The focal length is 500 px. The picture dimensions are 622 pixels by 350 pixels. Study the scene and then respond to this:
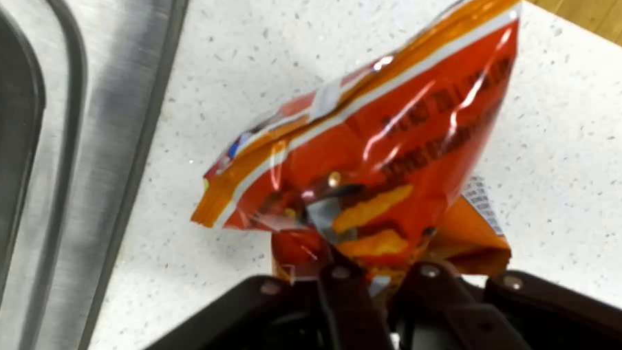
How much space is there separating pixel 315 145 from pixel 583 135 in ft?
0.685

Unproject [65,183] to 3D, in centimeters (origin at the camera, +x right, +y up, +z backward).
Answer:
(-11.9, -0.4, -23.3)

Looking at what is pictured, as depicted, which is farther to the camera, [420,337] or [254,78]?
[254,78]

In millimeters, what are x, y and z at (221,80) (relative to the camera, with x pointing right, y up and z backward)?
(-41, 43, -230)

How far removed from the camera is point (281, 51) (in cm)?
22.9

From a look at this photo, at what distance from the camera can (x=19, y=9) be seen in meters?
0.203

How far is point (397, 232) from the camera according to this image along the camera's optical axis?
5.05 inches

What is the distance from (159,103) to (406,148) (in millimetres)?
142

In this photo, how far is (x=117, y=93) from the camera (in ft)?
0.719

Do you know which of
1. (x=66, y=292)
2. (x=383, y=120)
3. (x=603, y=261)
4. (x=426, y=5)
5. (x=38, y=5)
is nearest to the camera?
(x=383, y=120)

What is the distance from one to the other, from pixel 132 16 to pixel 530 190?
224 mm

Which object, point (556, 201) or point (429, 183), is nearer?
point (429, 183)

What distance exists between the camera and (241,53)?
226 millimetres

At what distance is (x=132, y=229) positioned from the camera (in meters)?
0.252

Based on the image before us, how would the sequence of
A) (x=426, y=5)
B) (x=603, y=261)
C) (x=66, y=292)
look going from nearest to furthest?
(x=426, y=5), (x=66, y=292), (x=603, y=261)

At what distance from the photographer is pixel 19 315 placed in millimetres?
260

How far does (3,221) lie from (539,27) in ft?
1.238

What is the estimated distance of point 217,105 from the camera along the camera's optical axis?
9.20 inches

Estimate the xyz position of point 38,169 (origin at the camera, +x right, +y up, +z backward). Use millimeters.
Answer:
(-131, 3, -232)

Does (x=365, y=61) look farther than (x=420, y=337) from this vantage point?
Yes

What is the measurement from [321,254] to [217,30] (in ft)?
0.410

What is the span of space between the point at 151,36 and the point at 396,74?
13.3cm

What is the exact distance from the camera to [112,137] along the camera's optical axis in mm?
227
